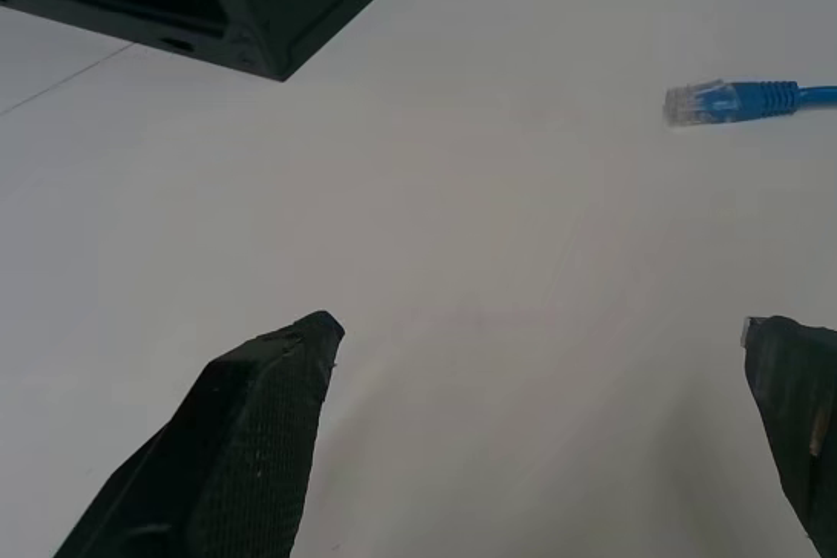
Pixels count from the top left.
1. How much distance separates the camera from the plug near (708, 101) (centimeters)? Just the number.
20.0
